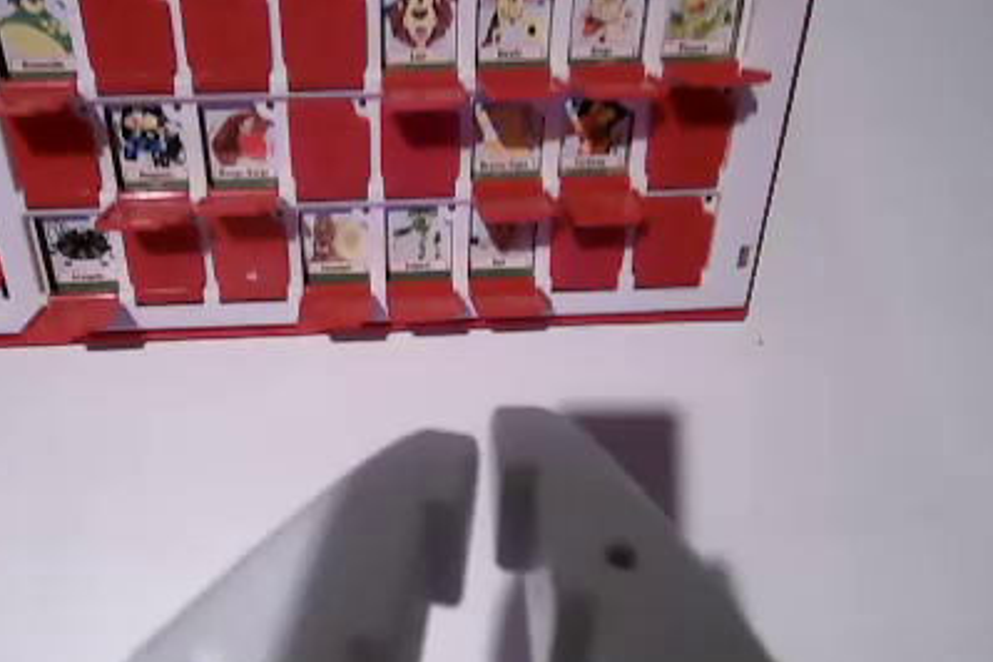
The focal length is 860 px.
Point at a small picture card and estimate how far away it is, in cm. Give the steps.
Location: (421, 8)
Opposite edges: (384, 22), (454, 22)
Size in the image = 454 − 384 = 70 px
Actual size ≈ 2.3 cm
Distance from the camera = focal length × actual size ÷ size in the image = 860 × 2.3 ÷ 70 = 28.3 cm
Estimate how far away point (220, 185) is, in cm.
31.0
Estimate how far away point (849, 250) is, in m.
0.35
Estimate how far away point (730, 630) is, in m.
0.07
